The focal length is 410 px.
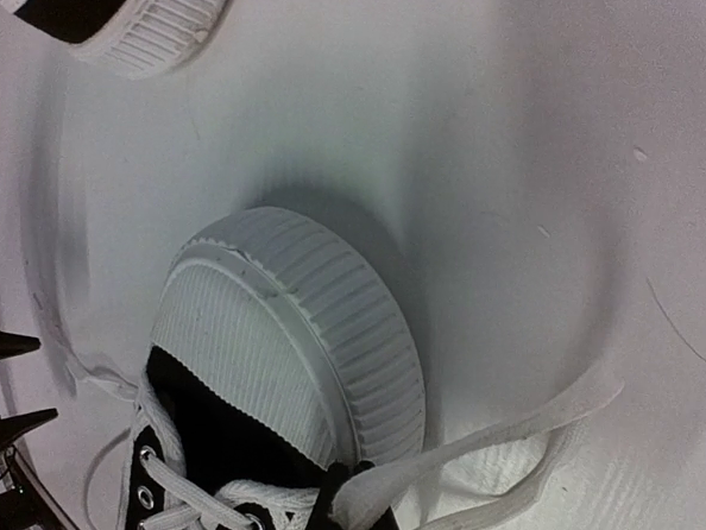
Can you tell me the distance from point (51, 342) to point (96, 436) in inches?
3.39

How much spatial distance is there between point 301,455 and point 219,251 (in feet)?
0.187

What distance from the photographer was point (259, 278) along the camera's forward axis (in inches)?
3.93

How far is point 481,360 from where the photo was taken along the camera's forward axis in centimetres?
10.9

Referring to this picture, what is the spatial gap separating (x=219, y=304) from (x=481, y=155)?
0.080 metres

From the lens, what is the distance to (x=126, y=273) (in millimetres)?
189

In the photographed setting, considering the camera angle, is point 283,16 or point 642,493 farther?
point 283,16

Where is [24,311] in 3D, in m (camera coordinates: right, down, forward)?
(-0.311, 0.043, 0.300)

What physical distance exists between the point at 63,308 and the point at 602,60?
0.324m

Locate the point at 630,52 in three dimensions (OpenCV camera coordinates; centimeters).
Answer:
(7.2, -5.5, 7.9)

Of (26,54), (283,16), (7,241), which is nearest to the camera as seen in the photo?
(283,16)

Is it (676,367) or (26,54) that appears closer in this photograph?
(676,367)

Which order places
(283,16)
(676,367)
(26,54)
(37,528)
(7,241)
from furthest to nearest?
1. (37,528)
2. (7,241)
3. (26,54)
4. (283,16)
5. (676,367)

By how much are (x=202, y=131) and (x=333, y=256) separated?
0.085m

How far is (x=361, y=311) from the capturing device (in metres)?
0.106

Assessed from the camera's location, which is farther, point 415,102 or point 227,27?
point 227,27

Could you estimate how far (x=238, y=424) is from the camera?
0.100 m

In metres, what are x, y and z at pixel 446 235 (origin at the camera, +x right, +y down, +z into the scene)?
(0.026, -0.008, 0.110)

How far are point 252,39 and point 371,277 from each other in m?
0.100

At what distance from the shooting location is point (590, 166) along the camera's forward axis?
0.090 m

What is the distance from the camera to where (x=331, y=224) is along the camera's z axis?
0.127 metres

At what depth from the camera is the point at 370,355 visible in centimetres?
10.3

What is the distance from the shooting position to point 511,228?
0.333 feet
